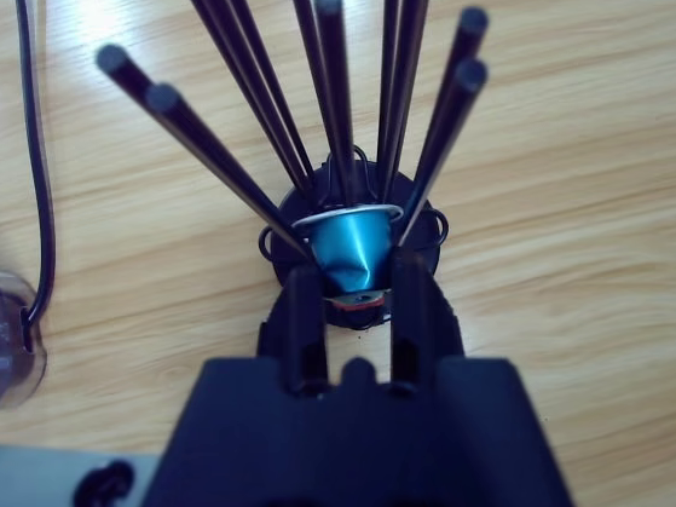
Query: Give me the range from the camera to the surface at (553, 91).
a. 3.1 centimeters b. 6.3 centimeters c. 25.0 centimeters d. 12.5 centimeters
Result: c
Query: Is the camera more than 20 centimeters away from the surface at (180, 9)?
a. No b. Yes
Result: b
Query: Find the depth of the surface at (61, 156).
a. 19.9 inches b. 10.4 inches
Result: b
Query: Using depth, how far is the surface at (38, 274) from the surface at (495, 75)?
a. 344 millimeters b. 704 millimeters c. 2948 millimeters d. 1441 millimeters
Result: a
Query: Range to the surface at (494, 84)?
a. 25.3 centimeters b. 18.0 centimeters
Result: a
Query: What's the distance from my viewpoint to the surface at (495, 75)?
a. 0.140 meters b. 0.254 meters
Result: b
